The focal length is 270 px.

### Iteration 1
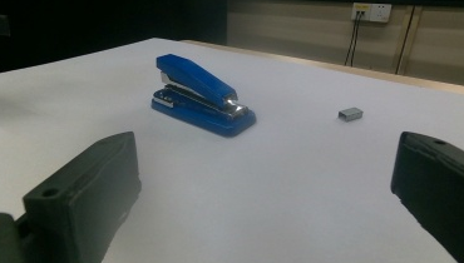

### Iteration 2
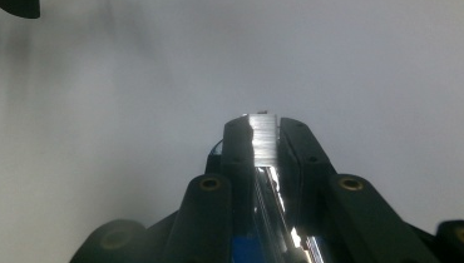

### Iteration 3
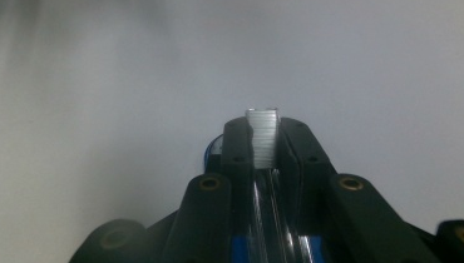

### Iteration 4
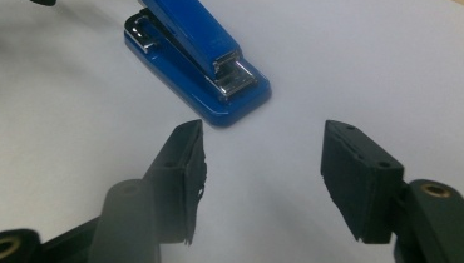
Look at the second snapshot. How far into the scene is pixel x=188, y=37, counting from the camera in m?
0.232
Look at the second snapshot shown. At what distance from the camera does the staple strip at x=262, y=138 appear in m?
0.094
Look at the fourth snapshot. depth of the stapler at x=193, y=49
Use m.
0.166
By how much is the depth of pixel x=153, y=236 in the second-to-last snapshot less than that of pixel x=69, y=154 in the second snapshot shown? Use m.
0.116
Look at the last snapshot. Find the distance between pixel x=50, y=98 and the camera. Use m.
0.196
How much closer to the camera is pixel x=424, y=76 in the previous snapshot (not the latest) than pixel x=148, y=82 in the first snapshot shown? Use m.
0.242
